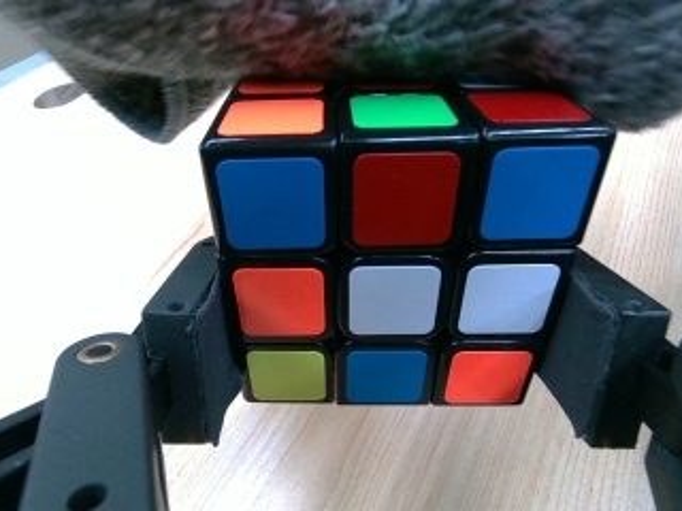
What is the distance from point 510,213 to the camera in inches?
2.93

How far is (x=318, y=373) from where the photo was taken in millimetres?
91

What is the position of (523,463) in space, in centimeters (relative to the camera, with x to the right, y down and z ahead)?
(6.4, 7.3, 16.3)

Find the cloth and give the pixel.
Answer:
(393, 41)

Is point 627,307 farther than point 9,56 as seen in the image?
No

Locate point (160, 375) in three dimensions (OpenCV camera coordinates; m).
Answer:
(-0.028, 0.019, 0.072)

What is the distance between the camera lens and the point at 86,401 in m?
0.059

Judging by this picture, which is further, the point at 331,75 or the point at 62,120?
the point at 62,120

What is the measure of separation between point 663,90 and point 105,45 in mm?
101

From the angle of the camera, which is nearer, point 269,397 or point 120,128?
point 269,397

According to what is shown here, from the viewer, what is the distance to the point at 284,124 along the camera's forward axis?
70 millimetres

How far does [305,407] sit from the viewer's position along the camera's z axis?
185mm

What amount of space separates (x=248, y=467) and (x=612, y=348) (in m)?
0.140

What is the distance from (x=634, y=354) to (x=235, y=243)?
0.215 ft

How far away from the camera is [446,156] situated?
2.70 inches

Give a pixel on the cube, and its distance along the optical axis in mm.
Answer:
(393, 260), 79 mm

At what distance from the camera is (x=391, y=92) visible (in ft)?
0.257

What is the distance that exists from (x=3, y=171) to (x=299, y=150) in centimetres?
37.0

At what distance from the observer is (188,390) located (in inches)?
2.93
